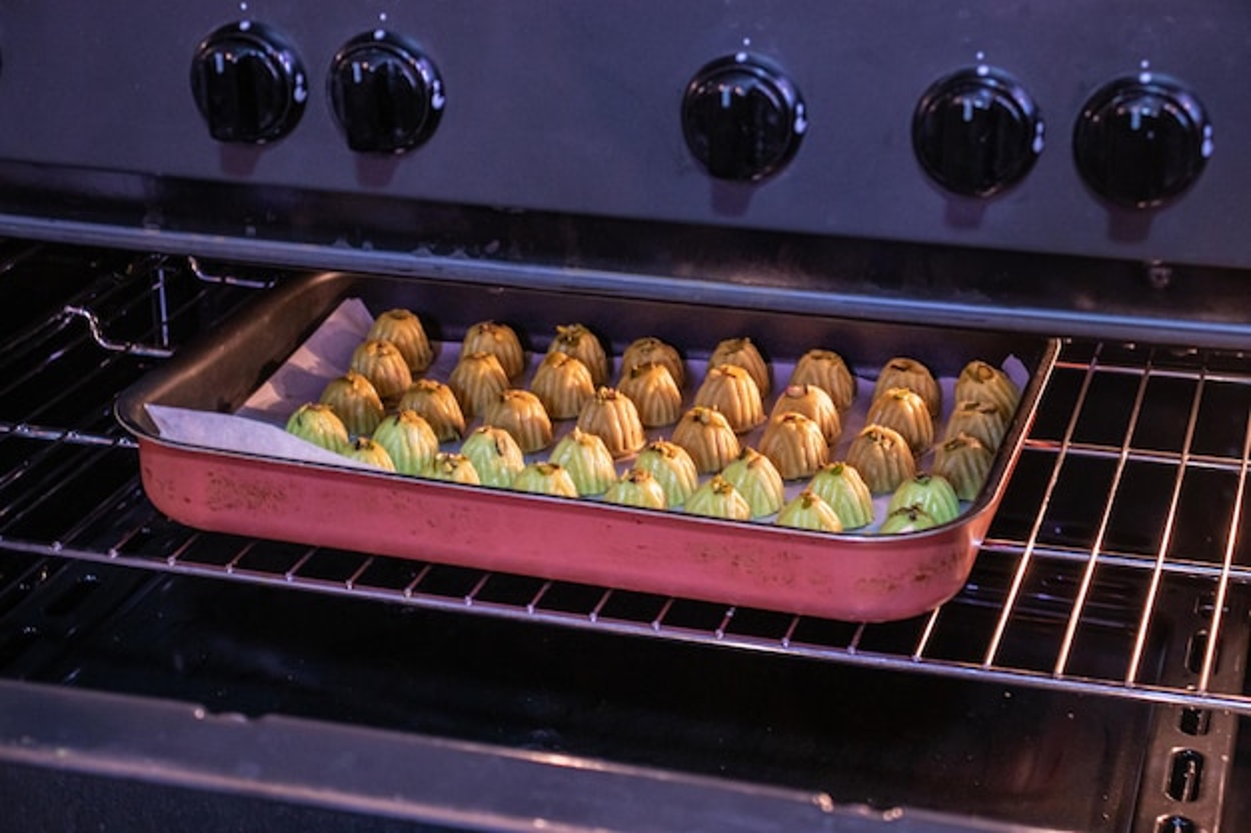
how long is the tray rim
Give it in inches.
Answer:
15.2 inches
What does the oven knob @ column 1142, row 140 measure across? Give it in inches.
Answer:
1.8 inches
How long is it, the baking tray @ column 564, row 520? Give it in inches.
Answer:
14.7 inches
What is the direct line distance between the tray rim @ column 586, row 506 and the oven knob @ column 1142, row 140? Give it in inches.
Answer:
13.4 inches
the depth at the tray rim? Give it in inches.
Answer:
45.7 inches
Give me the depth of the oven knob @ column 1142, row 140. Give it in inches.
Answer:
35.6 inches
